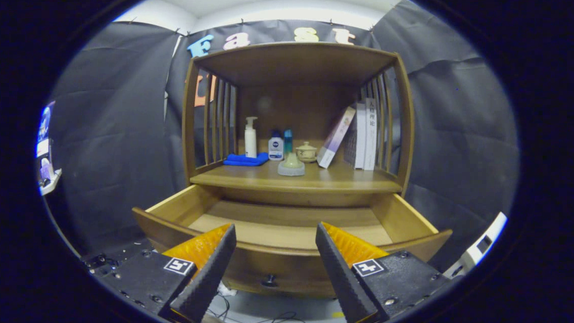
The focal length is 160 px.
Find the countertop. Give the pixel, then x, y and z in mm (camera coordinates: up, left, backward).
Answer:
(351, 180), at (-54, -164, -386)

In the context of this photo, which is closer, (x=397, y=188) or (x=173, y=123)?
(x=397, y=188)

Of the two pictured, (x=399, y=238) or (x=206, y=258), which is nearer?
(x=206, y=258)

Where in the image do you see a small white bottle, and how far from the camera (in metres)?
(276,148), 0.649 metres

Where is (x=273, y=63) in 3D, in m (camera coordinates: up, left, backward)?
(0.335, 0.036, -0.401)

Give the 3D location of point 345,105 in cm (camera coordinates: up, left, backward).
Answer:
(26.3, -24.3, -60.7)

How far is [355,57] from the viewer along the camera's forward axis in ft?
1.020

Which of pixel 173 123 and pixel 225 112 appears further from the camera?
pixel 173 123

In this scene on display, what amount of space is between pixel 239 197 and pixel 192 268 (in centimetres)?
45.6

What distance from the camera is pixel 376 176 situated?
41.3 cm

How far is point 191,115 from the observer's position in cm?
36.5

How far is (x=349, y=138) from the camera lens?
0.560 metres

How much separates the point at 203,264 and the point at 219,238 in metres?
0.039

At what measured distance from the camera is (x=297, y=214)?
0.427 m

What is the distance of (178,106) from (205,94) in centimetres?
77.9

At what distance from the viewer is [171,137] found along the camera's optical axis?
980 mm

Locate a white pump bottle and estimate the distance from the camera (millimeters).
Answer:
[250,137], 607 millimeters

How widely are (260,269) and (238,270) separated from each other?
0.123 feet

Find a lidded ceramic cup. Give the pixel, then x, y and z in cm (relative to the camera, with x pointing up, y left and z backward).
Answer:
[306, 152], at (3.8, -7.1, -59.3)

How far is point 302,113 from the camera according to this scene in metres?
0.639

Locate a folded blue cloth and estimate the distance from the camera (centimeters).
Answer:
[245,159], 55.2 centimeters

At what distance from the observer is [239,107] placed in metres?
0.658
